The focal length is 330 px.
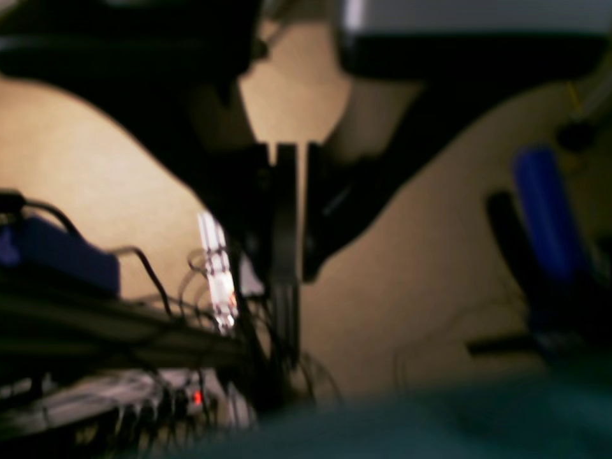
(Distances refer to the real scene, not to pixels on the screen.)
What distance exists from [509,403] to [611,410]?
0.03 metres

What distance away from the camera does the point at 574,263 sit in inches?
9.00

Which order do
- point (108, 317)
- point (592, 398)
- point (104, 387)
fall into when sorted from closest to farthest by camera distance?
point (592, 398), point (108, 317), point (104, 387)

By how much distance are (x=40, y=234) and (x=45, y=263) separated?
0.079 ft

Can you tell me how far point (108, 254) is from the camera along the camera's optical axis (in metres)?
0.36

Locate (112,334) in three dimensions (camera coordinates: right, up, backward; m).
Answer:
(-0.217, -0.117, -0.374)

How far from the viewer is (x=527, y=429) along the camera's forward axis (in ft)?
0.40

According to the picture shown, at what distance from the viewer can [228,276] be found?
3.433ft

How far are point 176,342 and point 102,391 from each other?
757mm

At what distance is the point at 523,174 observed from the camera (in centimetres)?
25.7

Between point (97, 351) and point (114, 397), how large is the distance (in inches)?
37.37

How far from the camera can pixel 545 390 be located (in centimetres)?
13.2

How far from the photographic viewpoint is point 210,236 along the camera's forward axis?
1094 mm

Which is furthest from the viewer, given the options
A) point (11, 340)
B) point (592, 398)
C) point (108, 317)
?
point (108, 317)

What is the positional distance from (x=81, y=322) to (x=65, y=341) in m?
0.03

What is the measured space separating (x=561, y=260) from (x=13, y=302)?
39.1 cm

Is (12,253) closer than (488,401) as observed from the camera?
No

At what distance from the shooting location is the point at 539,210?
0.25m

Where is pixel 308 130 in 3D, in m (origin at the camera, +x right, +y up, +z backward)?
(0.012, 0.371, -1.215)

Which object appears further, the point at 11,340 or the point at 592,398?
the point at 11,340

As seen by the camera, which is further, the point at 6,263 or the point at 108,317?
the point at 108,317

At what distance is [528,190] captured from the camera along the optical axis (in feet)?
0.83

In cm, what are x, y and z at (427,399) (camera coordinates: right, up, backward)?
(5.0, -7.0, -14.3)
